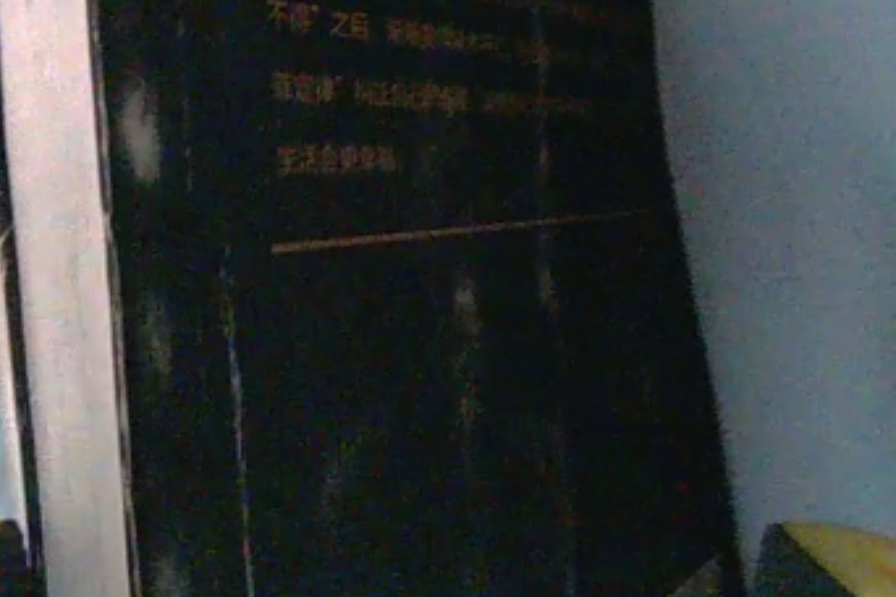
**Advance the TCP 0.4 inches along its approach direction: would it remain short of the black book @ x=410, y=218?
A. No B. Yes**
B

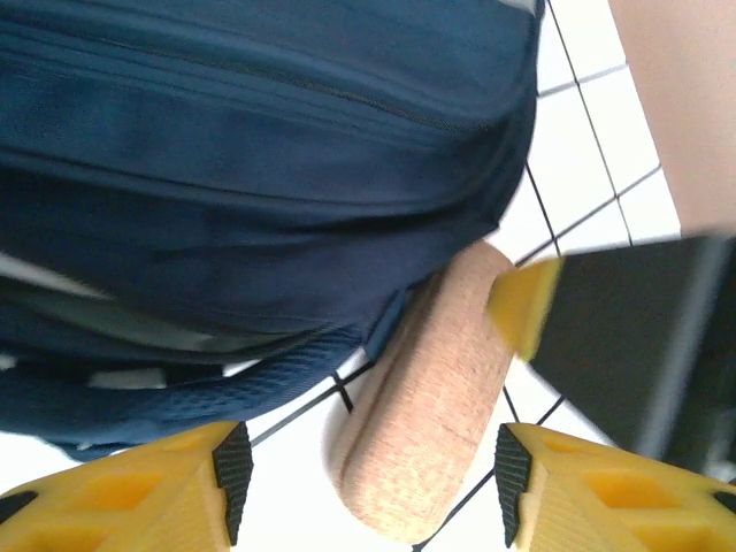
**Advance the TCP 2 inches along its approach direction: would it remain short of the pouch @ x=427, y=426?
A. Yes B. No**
A

